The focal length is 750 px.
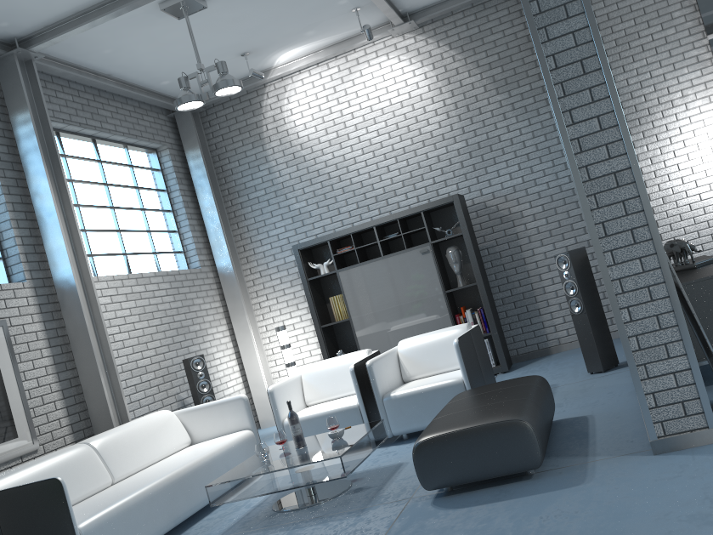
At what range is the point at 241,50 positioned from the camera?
7.99m

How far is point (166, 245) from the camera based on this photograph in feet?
28.4

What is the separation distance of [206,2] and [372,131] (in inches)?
104

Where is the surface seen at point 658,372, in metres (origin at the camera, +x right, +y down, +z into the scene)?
(1.46, 0.51, 3.60)

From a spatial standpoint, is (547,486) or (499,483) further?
(499,483)

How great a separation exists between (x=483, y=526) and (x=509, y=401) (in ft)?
3.24

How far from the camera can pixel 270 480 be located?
4.76 metres

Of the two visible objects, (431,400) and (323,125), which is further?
(323,125)

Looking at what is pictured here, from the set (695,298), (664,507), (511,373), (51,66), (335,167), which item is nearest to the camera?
(664,507)

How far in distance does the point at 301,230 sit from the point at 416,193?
1.46 meters

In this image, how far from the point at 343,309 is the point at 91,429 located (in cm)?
296

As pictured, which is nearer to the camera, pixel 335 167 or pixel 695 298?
pixel 695 298

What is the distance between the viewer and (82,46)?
6863 mm

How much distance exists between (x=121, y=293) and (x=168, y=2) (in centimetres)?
270

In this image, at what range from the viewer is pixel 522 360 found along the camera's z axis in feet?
27.0

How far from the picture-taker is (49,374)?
240 inches

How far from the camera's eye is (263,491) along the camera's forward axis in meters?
4.52

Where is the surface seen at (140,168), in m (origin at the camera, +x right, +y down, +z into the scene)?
(-2.43, -1.11, 8.59)

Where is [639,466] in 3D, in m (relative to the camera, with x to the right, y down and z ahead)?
(1.34, 0.94, 3.51)

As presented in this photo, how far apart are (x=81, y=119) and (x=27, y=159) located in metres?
1.26

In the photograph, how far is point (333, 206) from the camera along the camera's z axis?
8826 millimetres

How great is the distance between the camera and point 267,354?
9158mm

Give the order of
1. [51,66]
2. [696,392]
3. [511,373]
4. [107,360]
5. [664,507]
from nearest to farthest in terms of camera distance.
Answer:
[664,507]
[696,392]
[107,360]
[51,66]
[511,373]
